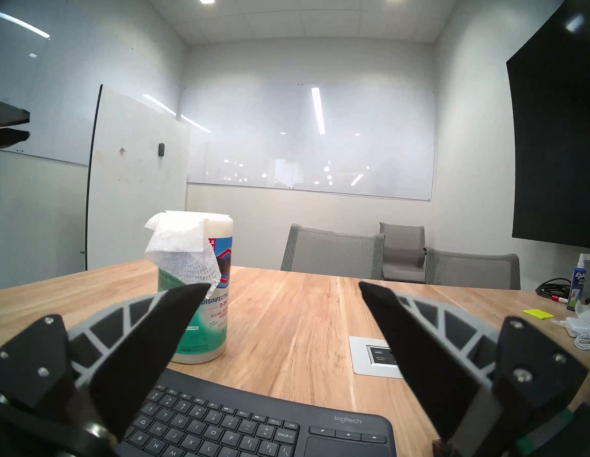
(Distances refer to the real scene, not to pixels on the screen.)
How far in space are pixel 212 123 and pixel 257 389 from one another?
3.072 meters

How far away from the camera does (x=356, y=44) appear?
2539 mm

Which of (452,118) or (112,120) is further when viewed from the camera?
(452,118)

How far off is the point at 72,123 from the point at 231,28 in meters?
2.059

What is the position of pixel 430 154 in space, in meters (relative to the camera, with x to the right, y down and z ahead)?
(1.424, -0.766, 2.481)

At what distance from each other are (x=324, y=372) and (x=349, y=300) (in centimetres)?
35.0

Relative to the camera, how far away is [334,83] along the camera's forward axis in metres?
2.603

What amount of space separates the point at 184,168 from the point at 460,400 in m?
2.947

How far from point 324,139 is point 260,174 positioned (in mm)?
797

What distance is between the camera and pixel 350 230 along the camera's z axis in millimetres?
2638

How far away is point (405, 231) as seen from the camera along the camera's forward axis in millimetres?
2457

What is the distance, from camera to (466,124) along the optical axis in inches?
71.49

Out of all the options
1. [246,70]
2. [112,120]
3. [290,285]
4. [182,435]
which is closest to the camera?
[182,435]

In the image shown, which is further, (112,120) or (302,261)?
(112,120)

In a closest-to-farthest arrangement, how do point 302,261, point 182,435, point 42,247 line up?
point 182,435
point 302,261
point 42,247

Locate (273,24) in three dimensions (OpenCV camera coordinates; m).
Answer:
(-0.221, -2.265, 2.420)

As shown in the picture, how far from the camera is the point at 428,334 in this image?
0.070m

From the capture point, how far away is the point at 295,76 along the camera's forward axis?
104.82 inches

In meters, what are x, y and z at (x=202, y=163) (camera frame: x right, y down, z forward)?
(-1.116, -0.791, 2.860)

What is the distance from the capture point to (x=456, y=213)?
194.2 centimetres

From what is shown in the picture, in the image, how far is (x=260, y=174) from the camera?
2765 mm

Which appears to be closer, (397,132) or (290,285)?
(290,285)

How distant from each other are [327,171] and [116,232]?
209.3cm
